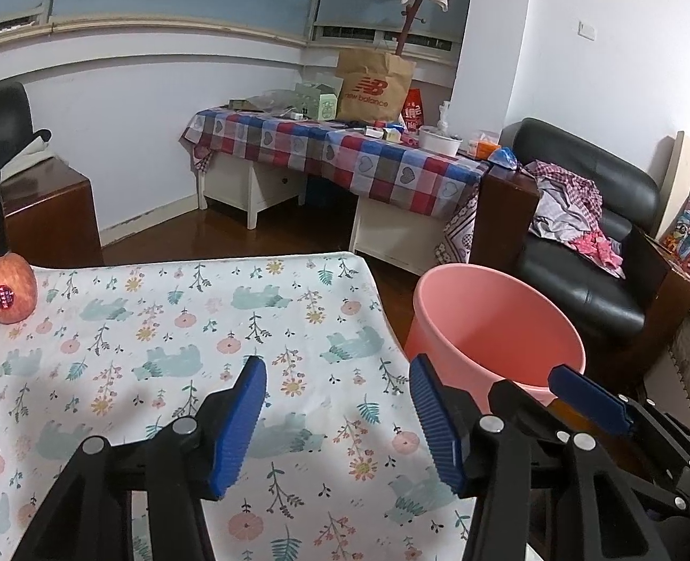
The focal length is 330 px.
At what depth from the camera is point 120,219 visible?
1.232 m

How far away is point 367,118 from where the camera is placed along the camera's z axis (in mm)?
1342

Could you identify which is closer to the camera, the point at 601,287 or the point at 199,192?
the point at 601,287

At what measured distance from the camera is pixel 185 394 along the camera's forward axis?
241 millimetres

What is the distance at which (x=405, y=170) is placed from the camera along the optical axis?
103.7 cm

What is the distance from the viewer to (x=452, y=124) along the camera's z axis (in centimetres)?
141.2

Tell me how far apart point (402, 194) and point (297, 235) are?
24.78 inches

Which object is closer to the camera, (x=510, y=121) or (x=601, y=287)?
(x=601, y=287)

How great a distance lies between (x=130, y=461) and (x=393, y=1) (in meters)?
2.107

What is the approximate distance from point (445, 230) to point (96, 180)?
138.4 cm

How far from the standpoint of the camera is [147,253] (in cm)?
121.9

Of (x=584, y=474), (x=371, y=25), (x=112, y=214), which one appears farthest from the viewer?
(x=371, y=25)

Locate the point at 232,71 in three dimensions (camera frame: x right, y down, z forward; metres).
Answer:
(-0.583, -1.088, 1.391)

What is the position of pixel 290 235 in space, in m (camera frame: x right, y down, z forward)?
(-0.257, -0.215, 1.535)

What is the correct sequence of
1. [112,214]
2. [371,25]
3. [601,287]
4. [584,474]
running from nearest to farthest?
[584,474] → [601,287] → [112,214] → [371,25]

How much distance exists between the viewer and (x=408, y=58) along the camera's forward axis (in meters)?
1.467

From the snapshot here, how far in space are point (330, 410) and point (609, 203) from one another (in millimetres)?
1504

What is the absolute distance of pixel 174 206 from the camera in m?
1.490

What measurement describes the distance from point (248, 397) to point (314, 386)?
18.9 cm

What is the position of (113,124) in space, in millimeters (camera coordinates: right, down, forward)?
(-942, -639, 985)

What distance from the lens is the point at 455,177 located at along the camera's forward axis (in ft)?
3.201

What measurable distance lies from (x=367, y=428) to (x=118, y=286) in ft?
1.032

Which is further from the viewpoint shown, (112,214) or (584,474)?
(112,214)
